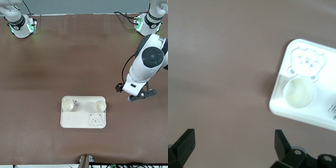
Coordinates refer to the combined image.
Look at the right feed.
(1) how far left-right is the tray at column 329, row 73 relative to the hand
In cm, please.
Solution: right by 25.7 cm
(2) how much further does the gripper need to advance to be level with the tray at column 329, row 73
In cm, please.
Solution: 22.7 cm
